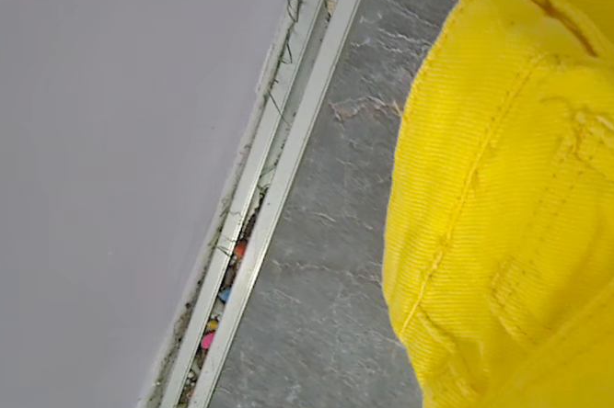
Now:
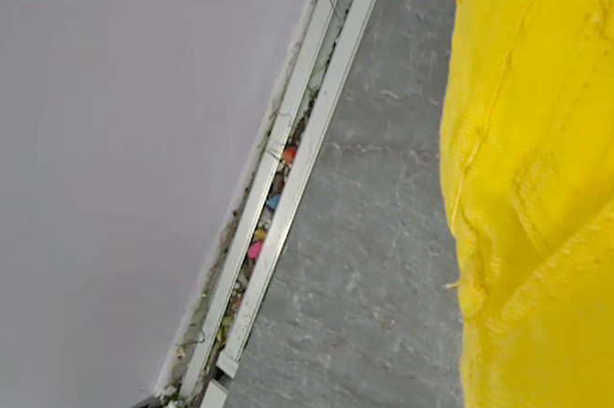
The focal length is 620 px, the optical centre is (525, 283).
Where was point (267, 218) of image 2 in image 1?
[219, 310]
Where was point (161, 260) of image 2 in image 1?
[112, 356]
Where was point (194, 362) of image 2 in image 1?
out of view
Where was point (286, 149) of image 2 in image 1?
[237, 245]
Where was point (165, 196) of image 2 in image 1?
[113, 298]
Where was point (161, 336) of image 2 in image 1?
out of view
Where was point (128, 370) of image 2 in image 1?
out of view
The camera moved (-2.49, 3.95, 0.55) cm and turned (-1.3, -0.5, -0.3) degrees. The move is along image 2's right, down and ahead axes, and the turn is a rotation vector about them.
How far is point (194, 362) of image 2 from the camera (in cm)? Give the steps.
Same point in image 1: out of view, so can't triangulate
Depth by eye ≈ 37.3 cm
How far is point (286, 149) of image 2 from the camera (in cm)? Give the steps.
Same point in image 1: (237, 245)
Lens distortion: small, but non-square pixels can throw off triangulation
Depth by eye ≈ 33.1 cm
